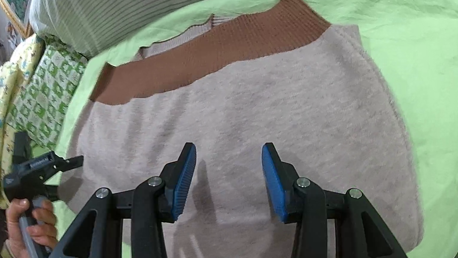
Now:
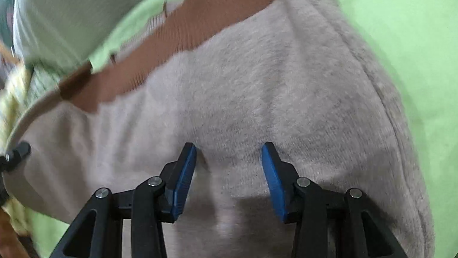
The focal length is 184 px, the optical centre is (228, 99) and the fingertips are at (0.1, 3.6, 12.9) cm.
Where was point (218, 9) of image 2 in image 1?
[267, 34]
